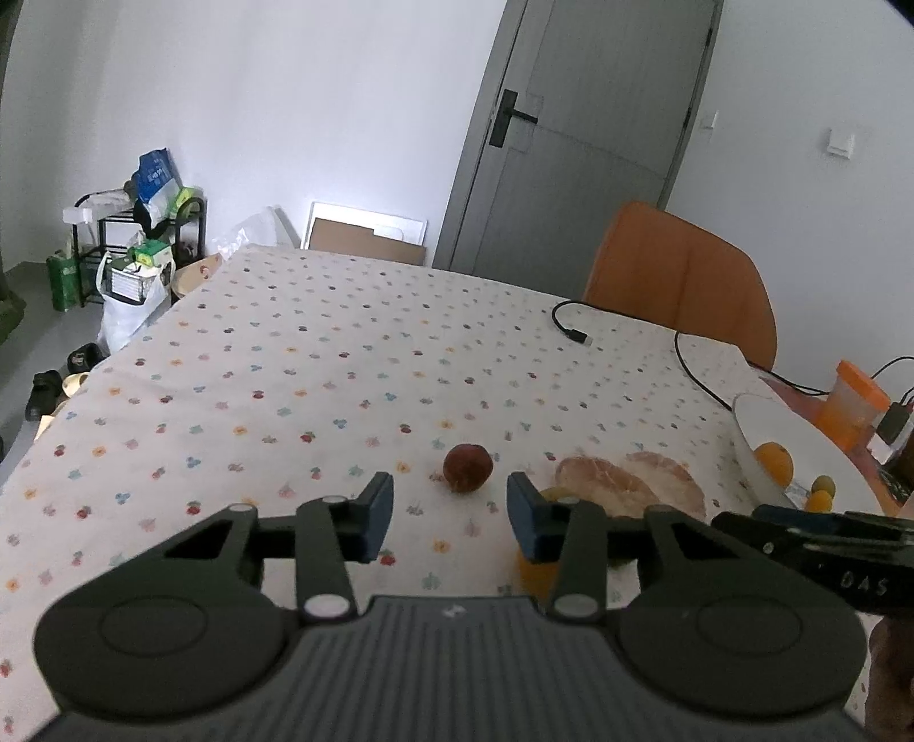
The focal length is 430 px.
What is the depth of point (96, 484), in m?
0.14
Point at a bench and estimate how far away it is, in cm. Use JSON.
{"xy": [285, 366], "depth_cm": 25.4}
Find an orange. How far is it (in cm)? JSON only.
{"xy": [535, 574], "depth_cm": 15.4}
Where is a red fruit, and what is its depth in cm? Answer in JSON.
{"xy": [466, 466], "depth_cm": 20.1}
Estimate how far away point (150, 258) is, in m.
1.13
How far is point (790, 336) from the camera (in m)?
0.90
